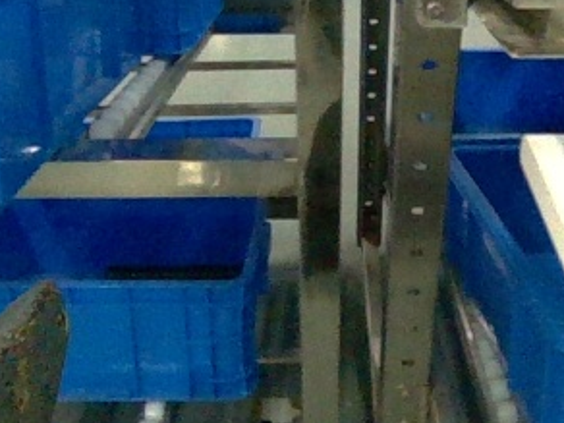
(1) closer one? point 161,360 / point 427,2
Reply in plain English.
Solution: The closer one is point 427,2.
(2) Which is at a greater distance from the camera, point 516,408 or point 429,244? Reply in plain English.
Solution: The more distant is point 516,408.
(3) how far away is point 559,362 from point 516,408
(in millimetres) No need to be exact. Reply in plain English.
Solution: About 170 millimeters, straight-line.
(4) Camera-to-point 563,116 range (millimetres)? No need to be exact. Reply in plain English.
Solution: Roughly 1511 millimeters from the viewpoint.
